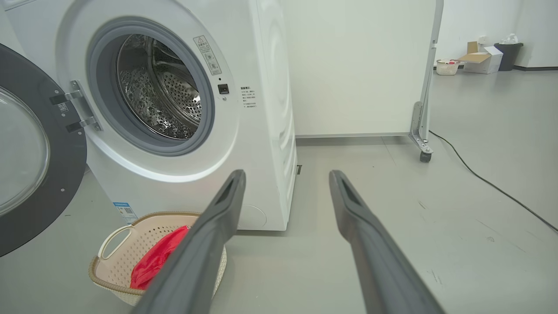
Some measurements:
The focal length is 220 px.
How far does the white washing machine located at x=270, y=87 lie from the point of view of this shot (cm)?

47.6

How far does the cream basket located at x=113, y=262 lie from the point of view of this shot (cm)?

50.5

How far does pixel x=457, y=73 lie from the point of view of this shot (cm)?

228.5

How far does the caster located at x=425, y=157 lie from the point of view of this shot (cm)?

89.5

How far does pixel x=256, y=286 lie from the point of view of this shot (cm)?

52.1

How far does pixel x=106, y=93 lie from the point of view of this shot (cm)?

52.6

